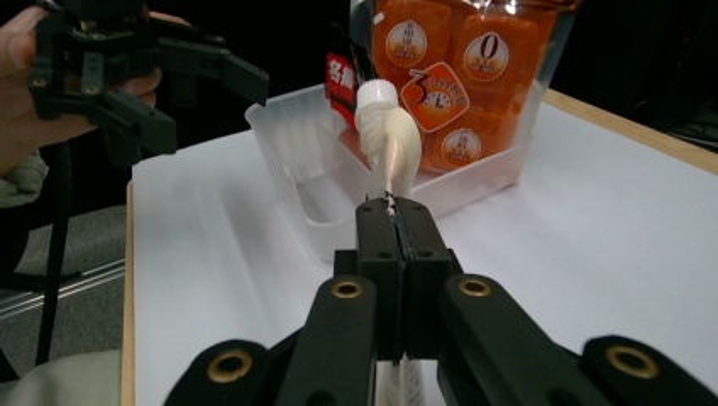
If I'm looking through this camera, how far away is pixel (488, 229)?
About 12.3 in from the camera.
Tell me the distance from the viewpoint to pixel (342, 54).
That's 11.3 in.
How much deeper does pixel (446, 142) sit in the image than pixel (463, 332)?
It's 10.9 in farther away.
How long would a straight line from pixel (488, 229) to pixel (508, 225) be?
Around 0.7 in.
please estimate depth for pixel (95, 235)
About 55.9 in.
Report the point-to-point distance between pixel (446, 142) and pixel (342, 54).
It comes to 4.8 in.
